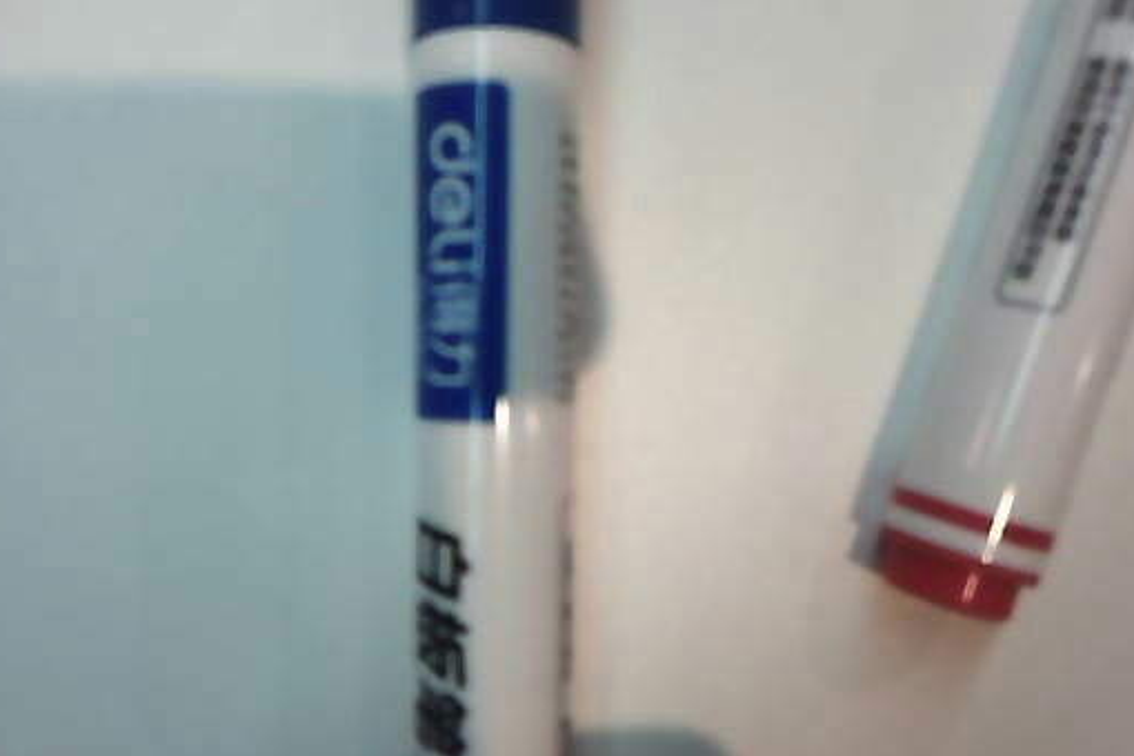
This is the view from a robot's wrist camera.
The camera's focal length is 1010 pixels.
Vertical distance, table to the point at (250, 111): 0 millimetres.
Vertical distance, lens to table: 100 millimetres.
